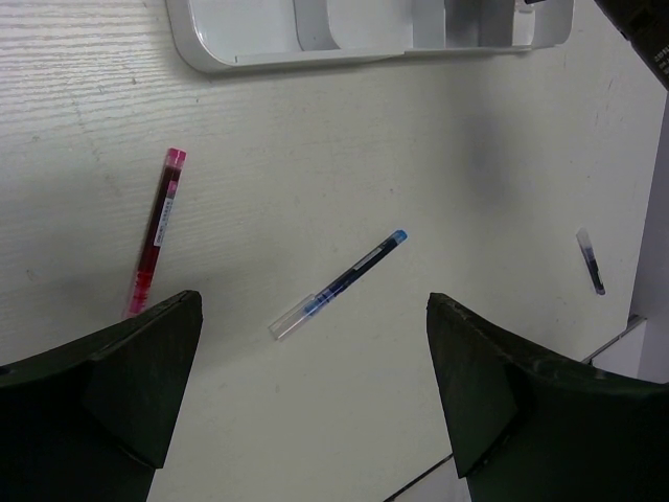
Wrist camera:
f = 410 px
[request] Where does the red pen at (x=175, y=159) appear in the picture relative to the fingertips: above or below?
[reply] Above.
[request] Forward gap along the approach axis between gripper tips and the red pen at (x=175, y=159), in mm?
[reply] Roughly 115 mm.
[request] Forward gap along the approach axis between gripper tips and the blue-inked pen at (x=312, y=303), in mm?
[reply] Roughly 95 mm.
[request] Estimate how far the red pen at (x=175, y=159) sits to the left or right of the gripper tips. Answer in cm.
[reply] Left 8.5 cm.
